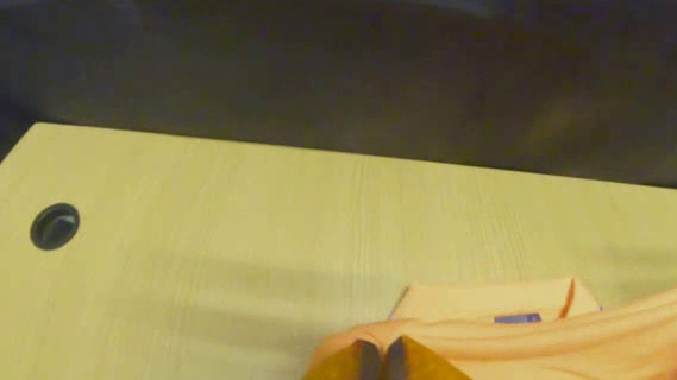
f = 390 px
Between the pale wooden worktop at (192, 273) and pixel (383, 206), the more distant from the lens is pixel (383, 206).
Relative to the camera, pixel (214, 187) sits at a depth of 34.9 cm.
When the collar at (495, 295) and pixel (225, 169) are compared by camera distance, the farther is pixel (225, 169).
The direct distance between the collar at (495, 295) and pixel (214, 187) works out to 27.3 cm.
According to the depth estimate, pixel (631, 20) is 23.1 cm from the camera.
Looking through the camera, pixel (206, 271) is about 28.5 cm away.
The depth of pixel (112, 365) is 21.3 cm.
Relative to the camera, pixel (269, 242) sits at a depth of 31.1 cm.
